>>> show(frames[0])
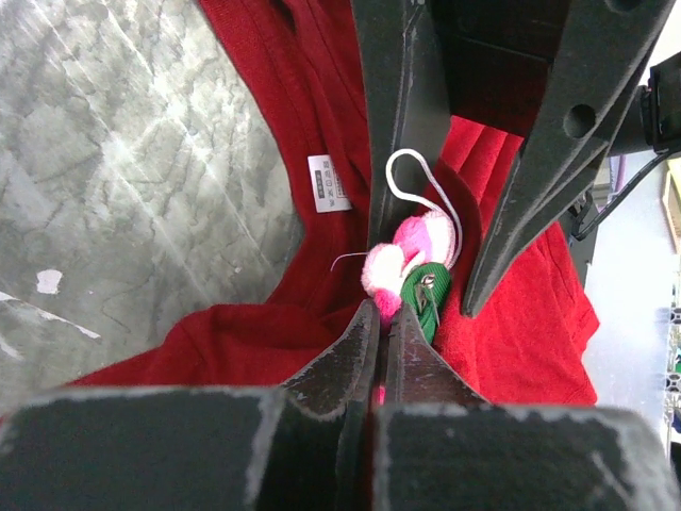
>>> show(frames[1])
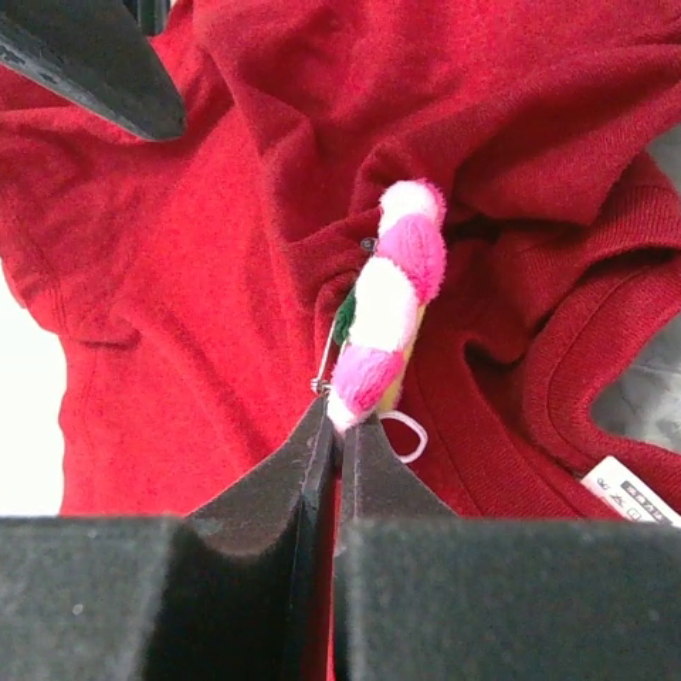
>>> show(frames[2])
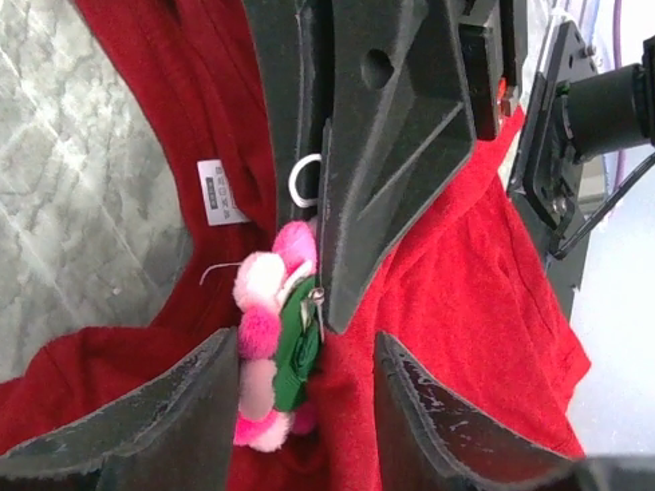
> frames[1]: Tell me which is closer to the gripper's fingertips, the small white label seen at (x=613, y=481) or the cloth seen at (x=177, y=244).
The small white label
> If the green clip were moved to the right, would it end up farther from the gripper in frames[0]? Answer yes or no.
Yes
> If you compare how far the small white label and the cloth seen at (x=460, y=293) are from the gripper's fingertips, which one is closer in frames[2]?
The small white label
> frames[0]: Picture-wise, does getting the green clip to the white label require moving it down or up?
Up
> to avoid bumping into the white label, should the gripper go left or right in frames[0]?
Right
